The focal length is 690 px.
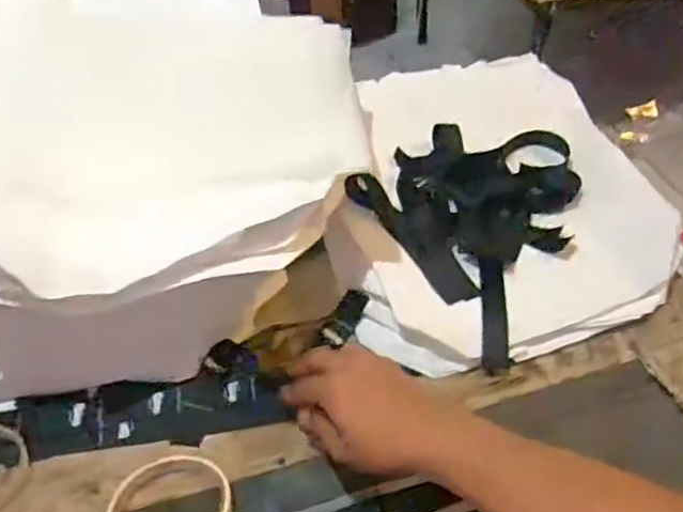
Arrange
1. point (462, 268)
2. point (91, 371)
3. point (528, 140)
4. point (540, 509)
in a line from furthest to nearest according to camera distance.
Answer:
point (528, 140) > point (462, 268) > point (91, 371) > point (540, 509)

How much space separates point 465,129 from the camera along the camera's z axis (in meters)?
0.819

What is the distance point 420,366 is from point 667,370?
227 mm

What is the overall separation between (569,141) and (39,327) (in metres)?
0.571

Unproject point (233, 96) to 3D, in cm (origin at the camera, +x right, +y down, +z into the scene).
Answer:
(-10.4, -16.1, 72.8)

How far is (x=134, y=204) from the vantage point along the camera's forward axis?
60.5 cm

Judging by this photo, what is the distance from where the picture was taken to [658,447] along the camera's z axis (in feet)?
1.813

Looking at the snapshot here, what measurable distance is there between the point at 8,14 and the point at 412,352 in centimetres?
53.0

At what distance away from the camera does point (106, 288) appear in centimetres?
54.6

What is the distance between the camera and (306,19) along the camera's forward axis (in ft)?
2.632

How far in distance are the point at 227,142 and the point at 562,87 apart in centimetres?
44.8

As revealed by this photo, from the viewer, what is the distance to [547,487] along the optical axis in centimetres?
38.8

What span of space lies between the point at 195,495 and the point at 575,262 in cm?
41.5

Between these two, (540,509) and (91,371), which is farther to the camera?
(91,371)

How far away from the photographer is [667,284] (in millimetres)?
646

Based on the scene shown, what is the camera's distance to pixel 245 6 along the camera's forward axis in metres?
0.810

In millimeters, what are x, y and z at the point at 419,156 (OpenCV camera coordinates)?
(94, -116, 809)

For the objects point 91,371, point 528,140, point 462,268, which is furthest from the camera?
point 528,140

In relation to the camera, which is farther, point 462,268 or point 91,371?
point 462,268

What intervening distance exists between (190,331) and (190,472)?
134 mm

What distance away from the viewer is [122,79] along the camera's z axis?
0.738 meters

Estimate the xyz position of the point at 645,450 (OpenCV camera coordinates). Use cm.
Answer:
(25.8, 16.6, 55.7)
